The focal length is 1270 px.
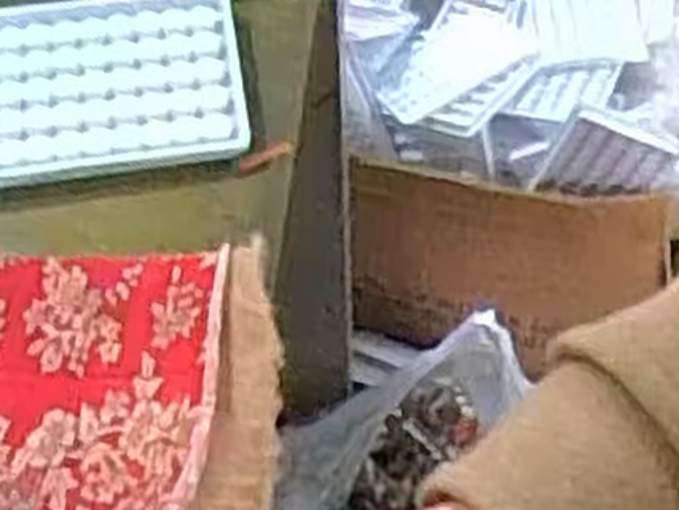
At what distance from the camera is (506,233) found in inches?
41.41

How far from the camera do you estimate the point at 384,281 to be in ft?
3.748

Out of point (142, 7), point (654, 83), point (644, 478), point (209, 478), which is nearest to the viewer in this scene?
point (644, 478)

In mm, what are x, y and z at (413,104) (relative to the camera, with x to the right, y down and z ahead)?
(60, -123, 1029)

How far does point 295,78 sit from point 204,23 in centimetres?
4.5

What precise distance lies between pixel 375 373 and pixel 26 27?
2.334 feet

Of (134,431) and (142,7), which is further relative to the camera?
(142,7)

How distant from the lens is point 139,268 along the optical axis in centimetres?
43.7

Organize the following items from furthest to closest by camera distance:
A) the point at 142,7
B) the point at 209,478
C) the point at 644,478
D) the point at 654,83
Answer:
the point at 654,83 > the point at 142,7 > the point at 209,478 > the point at 644,478

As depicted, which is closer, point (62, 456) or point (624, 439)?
point (624, 439)

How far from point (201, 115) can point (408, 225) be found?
0.599 meters

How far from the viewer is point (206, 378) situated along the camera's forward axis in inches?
16.13

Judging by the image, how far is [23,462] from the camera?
1.312 ft

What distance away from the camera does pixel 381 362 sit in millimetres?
1192

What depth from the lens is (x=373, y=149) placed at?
1045 millimetres

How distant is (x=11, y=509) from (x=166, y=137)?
16.0 centimetres

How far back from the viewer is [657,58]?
1.032m

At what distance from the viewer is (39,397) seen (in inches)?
16.28

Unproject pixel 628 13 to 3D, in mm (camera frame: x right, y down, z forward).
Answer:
(244, -204, 1064)

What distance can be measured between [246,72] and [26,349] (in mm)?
154

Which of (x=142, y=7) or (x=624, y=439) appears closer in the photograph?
(x=624, y=439)

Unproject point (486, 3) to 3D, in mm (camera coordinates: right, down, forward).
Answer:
(128, -218, 1093)

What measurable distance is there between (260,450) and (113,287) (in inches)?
3.13
